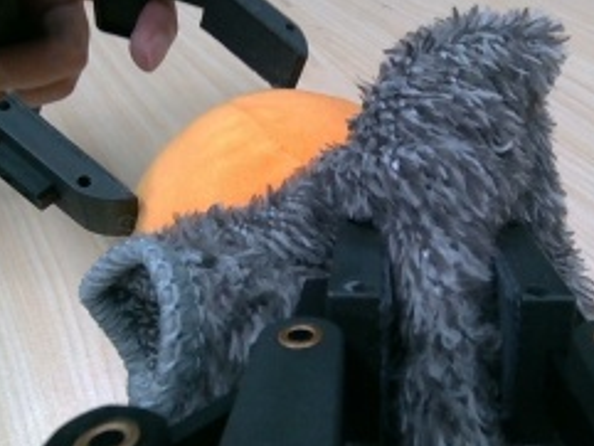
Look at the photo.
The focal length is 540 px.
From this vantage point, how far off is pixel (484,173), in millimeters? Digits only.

83

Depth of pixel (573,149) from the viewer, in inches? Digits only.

11.0

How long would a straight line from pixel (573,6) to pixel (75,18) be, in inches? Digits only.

14.0

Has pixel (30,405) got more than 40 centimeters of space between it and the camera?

No.

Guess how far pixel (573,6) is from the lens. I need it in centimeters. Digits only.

38.4

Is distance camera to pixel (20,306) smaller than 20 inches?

Yes.

